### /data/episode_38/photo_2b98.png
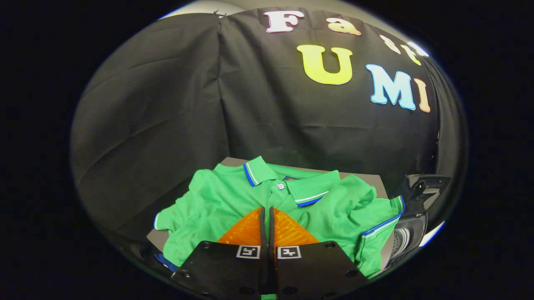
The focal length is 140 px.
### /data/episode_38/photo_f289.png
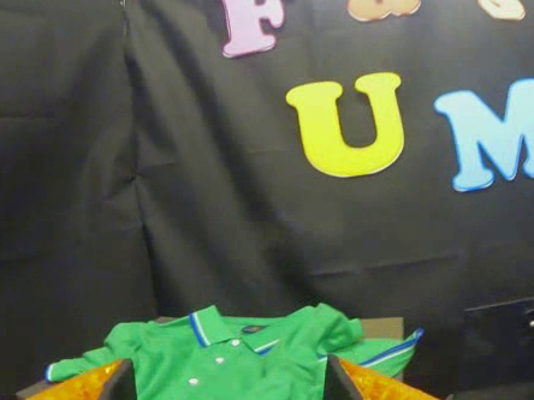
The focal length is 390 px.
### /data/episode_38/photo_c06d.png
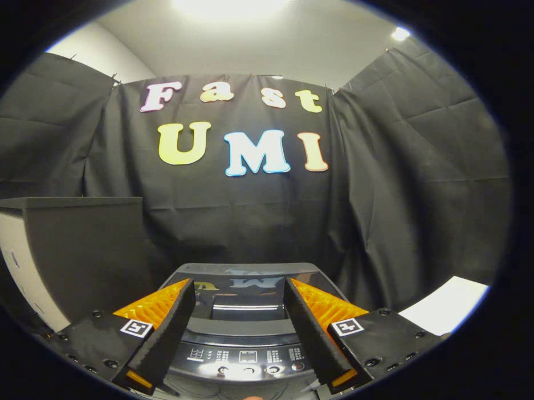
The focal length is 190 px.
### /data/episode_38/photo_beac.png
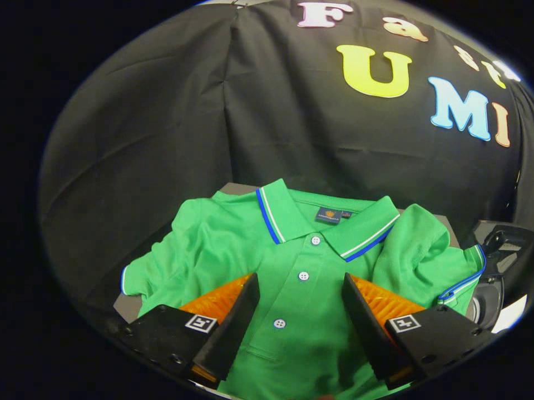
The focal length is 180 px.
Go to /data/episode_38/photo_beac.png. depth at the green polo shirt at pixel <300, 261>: 16.8 centimeters
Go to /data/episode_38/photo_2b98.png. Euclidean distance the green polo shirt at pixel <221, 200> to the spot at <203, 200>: 2.9 centimeters
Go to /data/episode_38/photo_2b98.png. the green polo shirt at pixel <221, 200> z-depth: 19.2 centimeters
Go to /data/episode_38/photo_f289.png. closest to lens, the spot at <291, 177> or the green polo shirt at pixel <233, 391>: the green polo shirt at pixel <233, 391>
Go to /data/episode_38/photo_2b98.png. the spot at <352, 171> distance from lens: 79.3 centimeters
